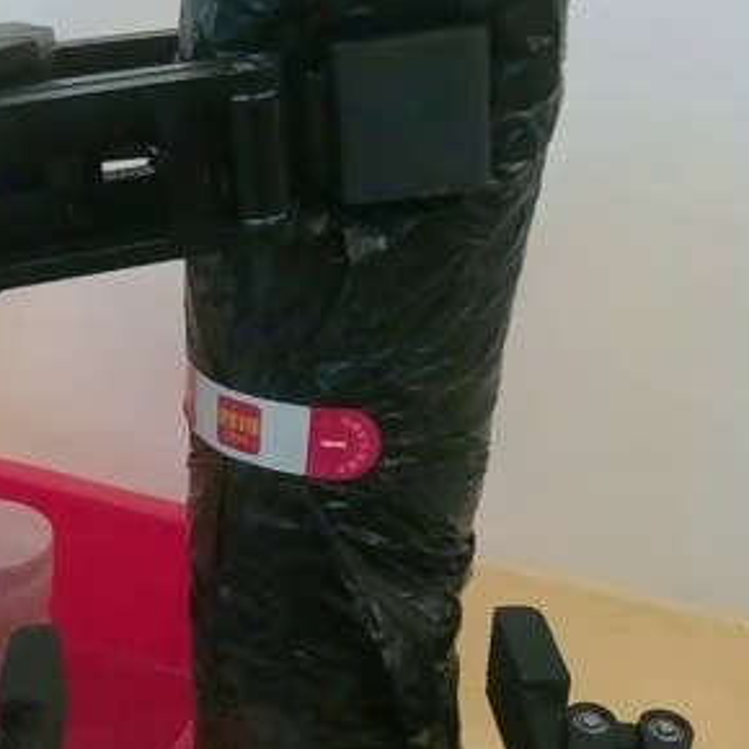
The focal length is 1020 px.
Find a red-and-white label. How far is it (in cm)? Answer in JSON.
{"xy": [321, 442], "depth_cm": 12.9}
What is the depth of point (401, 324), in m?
0.12
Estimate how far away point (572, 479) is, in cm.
41.8
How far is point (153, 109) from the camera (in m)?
0.10
